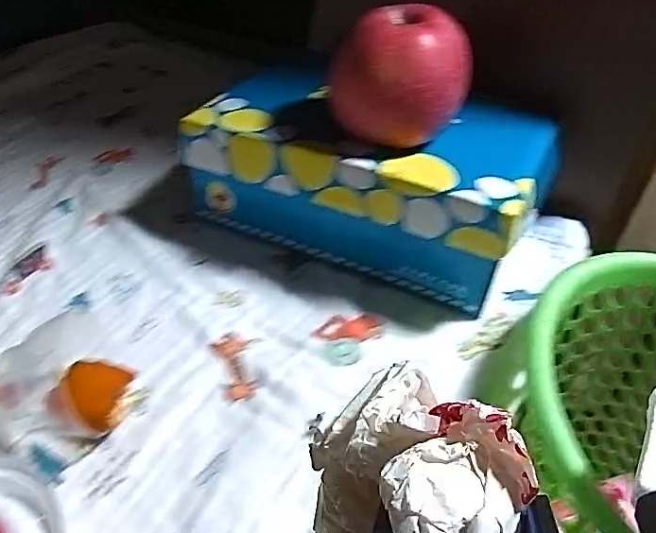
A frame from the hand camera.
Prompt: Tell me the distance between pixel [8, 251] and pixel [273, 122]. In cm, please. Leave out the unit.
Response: 21.7

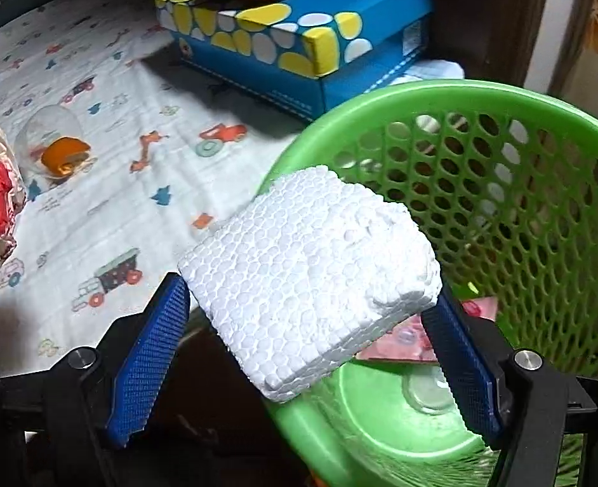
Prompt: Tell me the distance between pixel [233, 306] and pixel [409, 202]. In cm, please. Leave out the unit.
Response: 22.9

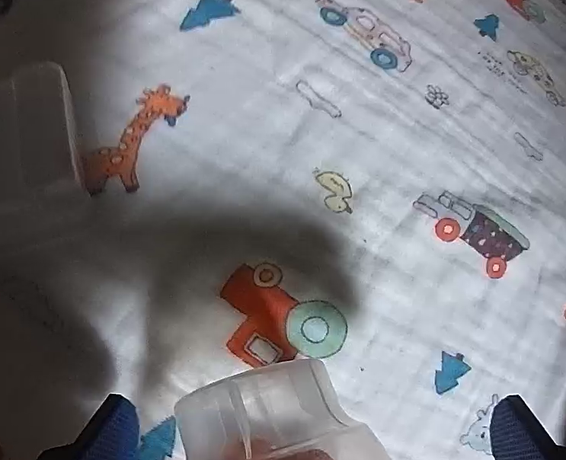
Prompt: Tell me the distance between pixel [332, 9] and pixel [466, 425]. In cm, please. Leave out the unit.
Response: 19.3

